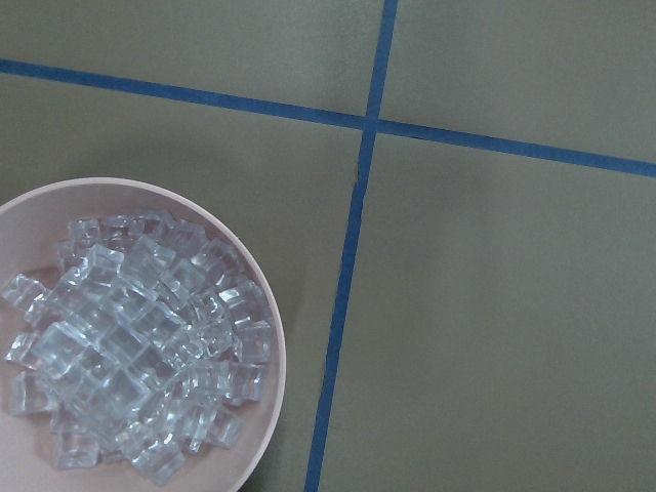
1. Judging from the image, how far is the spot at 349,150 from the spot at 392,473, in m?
It comes to 0.242 m.
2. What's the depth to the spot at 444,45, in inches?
Its depth is about 14.0 in.
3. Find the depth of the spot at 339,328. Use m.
Close to 0.353 m.
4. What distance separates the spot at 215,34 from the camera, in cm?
I'd estimate 35.5 cm.
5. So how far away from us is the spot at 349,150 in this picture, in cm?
The camera is 35.4 cm from the spot at 349,150.
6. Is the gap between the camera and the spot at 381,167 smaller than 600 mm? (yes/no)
Yes.
